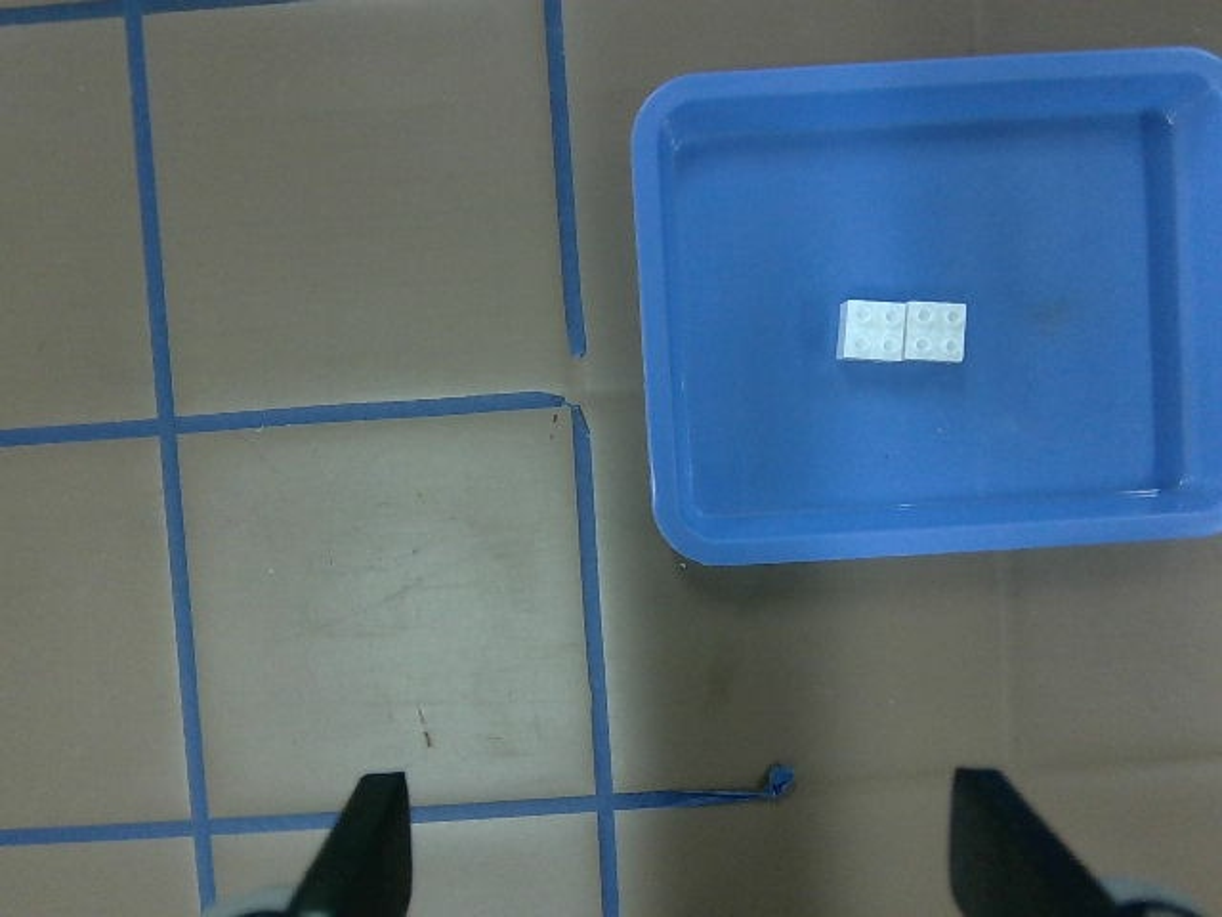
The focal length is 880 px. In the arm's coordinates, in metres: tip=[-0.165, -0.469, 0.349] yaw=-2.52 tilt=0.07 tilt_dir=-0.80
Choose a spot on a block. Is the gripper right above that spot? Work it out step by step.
Block: at (871, 323)
Where the gripper would land: (644, 534)
Gap right in the picture ≈ 0.127 m
Gap up in the picture ≈ 0.118 m
Picture right, in the arm's axes = (cos(yaw), sin(yaw)) = (cos(-2.52), sin(-2.52)) = (-0.813, -0.582)
Picture up, in the arm's axes = (-sin(yaw), cos(yaw)) = (0.582, -0.813)
Move = gap right × picture right + gap up × picture up = 0.127 × (-0.813, -0.582) + 0.118 × (0.582, -0.813) = (-0.035, -0.170) m
Goal = tip + move = (-0.165, -0.469) + (-0.035, -0.170) = (-0.200, -0.639) m
Distance to move = √((-0.035)² + (-0.170)²) = 0.174 m
Lined up (within 0.02 m)? 0.174 ≥ 0.02, so no
